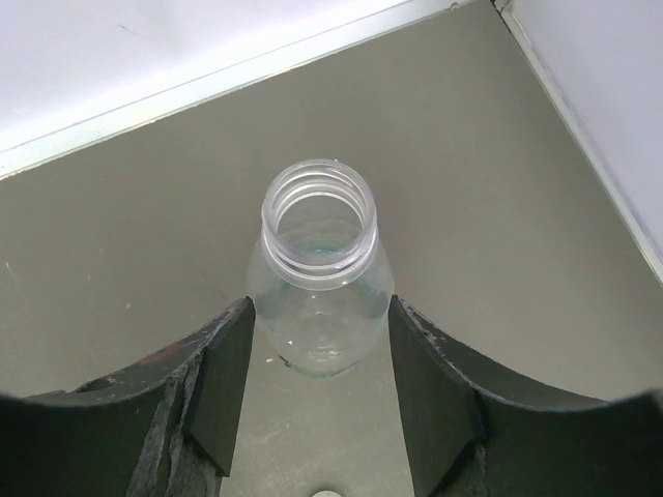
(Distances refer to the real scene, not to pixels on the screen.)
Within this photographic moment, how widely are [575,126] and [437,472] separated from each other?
0.380 m

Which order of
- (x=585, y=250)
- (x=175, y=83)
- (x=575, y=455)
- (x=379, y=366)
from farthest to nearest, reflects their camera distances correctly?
1. (x=175, y=83)
2. (x=585, y=250)
3. (x=379, y=366)
4. (x=575, y=455)

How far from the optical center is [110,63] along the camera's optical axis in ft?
1.058

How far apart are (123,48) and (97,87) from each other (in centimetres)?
4.7

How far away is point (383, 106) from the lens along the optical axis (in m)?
0.363

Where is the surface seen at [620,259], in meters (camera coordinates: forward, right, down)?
(0.341, 0.245, 0.006)

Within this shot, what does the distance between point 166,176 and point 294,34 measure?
0.179 metres

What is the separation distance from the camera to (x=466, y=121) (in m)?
0.363

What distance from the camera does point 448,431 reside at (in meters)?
0.079

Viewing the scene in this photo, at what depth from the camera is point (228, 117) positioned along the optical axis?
0.355 meters

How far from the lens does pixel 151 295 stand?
0.322m

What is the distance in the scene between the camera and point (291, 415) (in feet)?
1.006

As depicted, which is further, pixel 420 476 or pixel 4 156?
pixel 4 156

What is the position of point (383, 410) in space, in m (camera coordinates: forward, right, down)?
(0.310, 0.040, 0.121)

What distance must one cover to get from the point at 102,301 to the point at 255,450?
6.58 inches

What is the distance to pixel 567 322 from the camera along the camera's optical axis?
32.9 cm

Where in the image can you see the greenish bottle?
[319, 285]

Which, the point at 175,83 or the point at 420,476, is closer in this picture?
the point at 420,476
